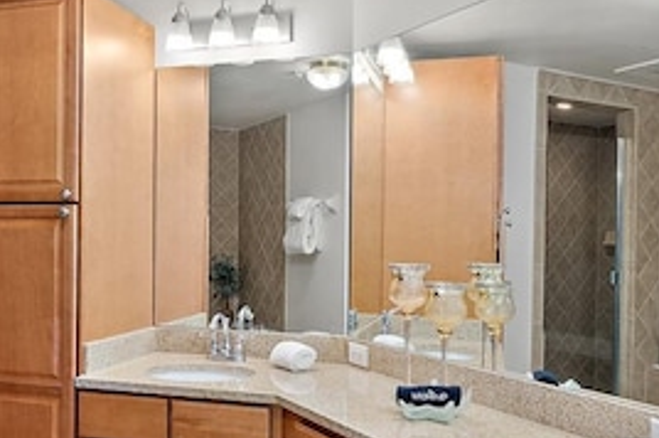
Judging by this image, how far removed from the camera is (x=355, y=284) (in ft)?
8.43

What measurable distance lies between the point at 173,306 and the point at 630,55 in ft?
6.46

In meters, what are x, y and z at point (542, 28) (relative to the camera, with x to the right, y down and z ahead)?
(0.59, -0.53, 1.92)

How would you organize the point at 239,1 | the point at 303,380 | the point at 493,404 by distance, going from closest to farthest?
the point at 493,404 < the point at 303,380 < the point at 239,1

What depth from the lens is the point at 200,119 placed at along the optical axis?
277 centimetres

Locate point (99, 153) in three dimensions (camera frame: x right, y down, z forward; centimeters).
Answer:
(-88, -24, 245)

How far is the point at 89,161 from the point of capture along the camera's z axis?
2391 mm

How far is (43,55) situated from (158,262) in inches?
37.5

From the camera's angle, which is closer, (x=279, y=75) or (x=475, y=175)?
(x=475, y=175)

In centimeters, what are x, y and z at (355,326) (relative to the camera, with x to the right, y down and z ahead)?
(9, 43, 257)

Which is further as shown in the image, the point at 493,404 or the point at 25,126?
the point at 25,126

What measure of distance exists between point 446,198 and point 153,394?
121cm

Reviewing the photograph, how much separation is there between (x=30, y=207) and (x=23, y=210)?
0.03 m

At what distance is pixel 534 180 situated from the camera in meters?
1.91

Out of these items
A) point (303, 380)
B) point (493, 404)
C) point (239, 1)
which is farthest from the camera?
point (239, 1)

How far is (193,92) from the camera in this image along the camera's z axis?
110 inches

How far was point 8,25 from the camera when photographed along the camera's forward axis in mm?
2397

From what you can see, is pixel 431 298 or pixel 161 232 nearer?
pixel 431 298

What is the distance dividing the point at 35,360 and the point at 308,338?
106 cm

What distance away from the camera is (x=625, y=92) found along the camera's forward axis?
1.73 metres

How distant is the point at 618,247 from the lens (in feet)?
5.68

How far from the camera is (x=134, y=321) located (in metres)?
2.66

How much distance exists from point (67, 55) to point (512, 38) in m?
1.53
